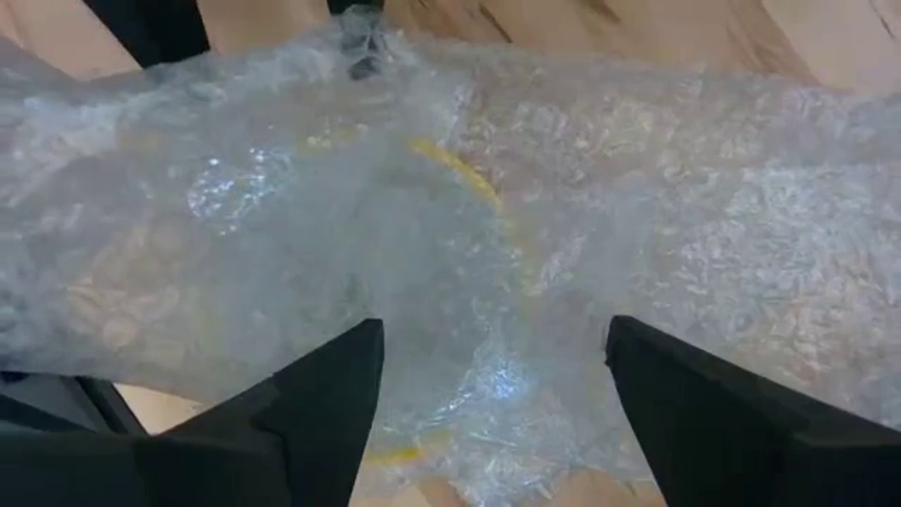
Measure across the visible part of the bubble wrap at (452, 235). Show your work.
Actual size: about 20.2 cm
Endpoints: (422, 474), (477, 48)
Size in the image = sqrt((477 - 422)^2 + (474 - 48)^2) = 430 px
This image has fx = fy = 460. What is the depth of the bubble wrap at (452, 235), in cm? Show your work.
Depth = focal length * actual size / size in the image = 460 * 20.2 / 430 = 21.6 cm
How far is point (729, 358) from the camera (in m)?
0.205
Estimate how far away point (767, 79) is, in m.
0.209
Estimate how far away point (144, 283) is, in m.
0.216
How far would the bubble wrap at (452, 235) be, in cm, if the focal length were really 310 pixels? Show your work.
Depth = focal length * actual size / size in the image = 310 * 20.2 / 430 = 14.6 cm
